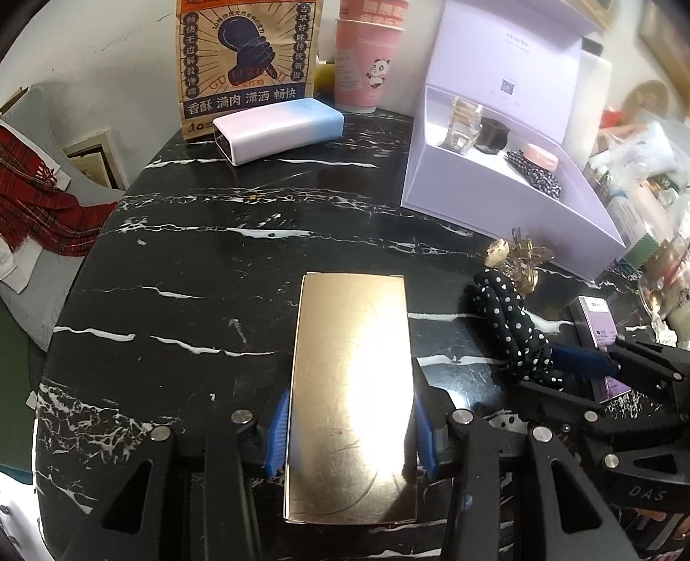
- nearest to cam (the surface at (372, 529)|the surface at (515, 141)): the surface at (372, 529)
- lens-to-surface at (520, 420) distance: 12.5 cm
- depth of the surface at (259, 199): 20.1 cm
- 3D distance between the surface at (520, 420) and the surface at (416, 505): 9.7 cm
